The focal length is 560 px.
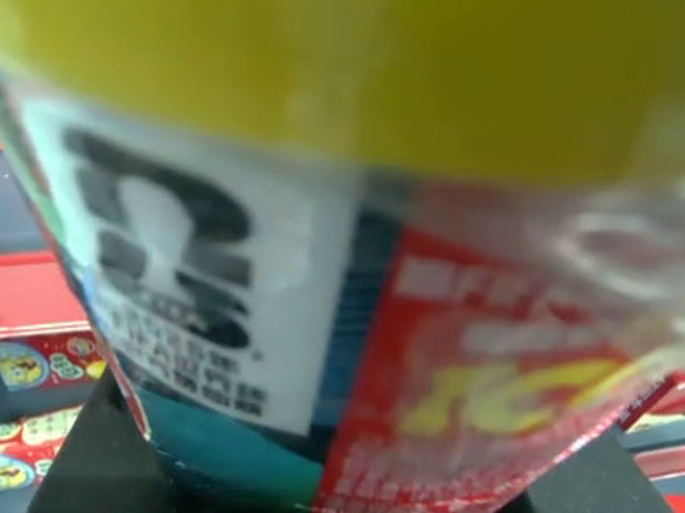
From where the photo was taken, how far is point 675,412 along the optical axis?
28.66 inches

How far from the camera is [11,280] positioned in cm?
23.2

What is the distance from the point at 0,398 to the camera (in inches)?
21.94

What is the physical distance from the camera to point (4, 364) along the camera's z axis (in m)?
0.54

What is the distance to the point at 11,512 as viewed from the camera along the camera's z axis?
0.51m

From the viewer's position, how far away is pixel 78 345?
55.5 cm

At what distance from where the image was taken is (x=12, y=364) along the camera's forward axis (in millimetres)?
546
